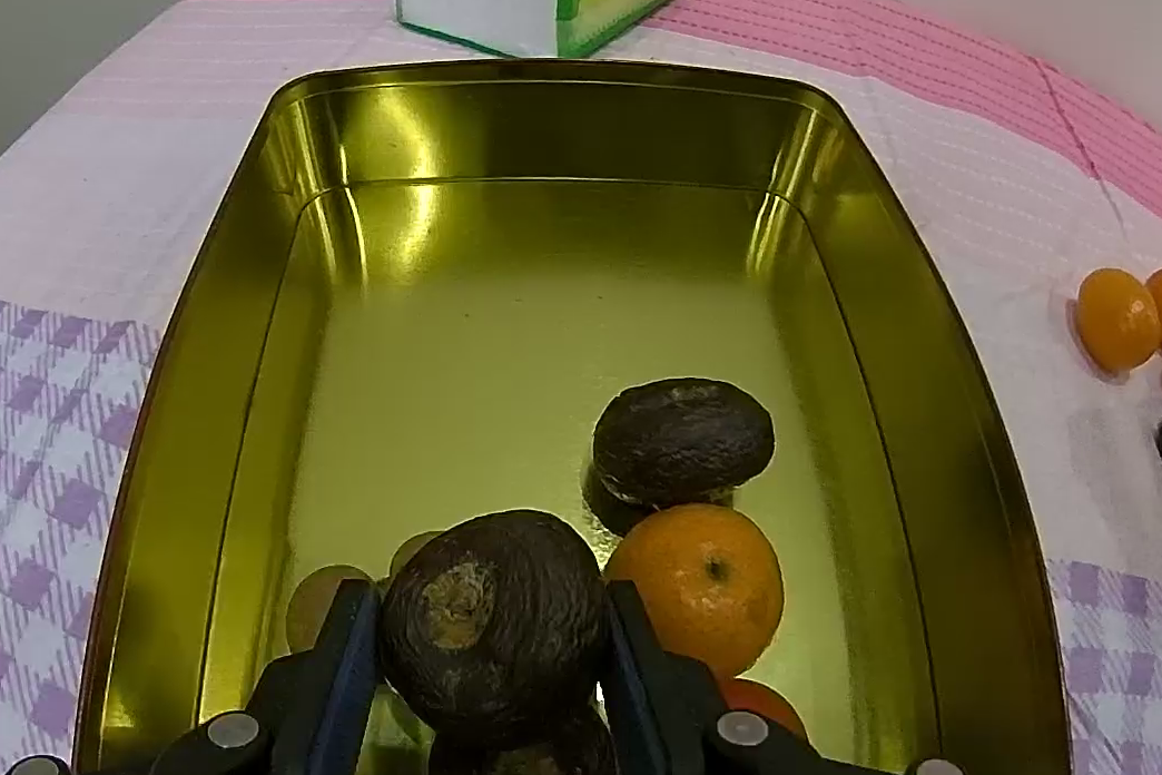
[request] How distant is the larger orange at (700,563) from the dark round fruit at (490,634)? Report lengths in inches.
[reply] 1.9 inches.
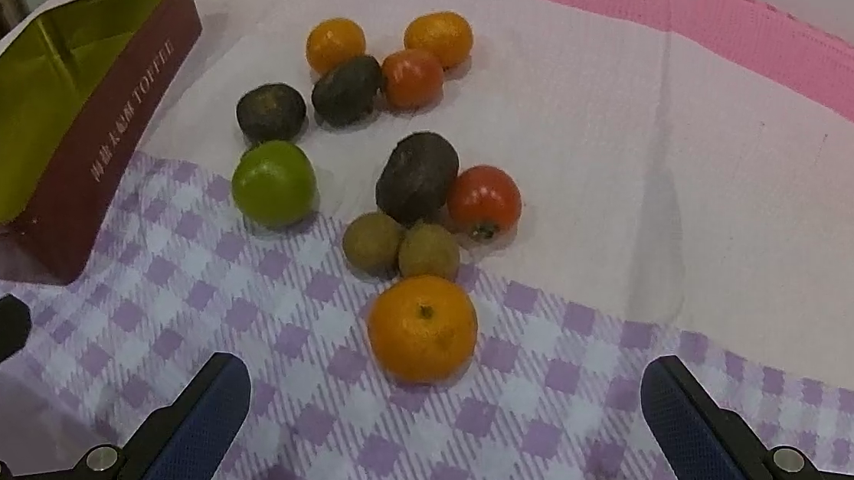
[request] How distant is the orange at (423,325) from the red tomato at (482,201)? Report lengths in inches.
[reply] 2.3 inches.
